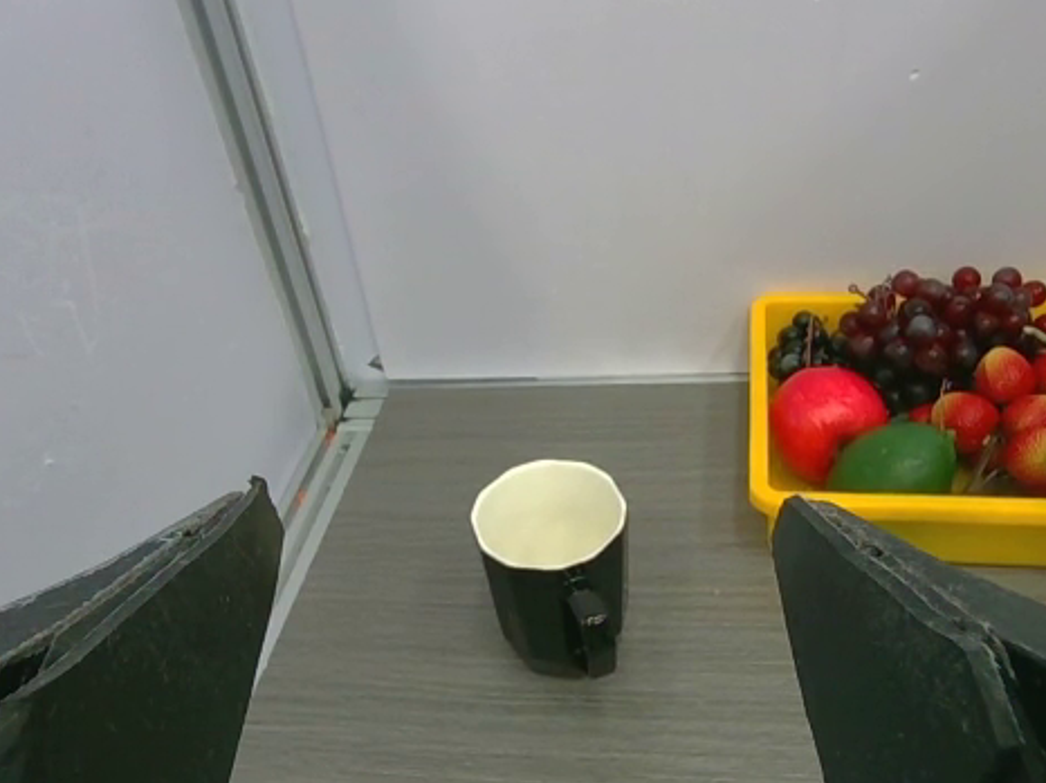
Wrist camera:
Estimate the physical length of the black cup from the picture. Answer in a sentence.
Answer: I make the black cup about 12.1 centimeters.
How wide does the hand have to open to take the black cup? Tell me briefly.
Answer: 7.3 centimeters wide.
How far away does the black cup sit from the point where this was shot? Answer in a sentence.
Answer: Its depth is about 51.1 centimeters.
